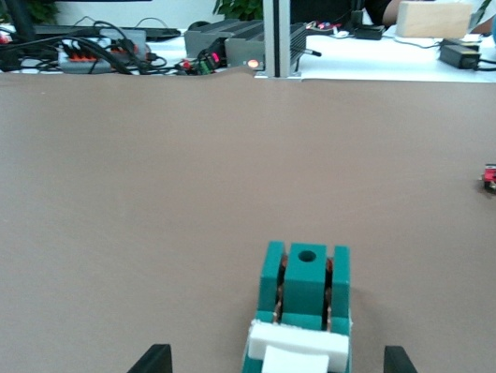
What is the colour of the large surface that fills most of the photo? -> Brown
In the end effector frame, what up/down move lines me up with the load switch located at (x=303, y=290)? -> 3.5 cm up.
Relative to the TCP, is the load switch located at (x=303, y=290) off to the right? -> yes
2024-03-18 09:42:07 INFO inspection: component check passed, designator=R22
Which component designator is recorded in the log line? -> R22
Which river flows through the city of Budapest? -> The Danube flows through Budapest.
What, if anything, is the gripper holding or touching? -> The gripper does not appear to be holding or touching anything.
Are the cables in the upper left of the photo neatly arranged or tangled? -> The cables in the upper left are tangled.
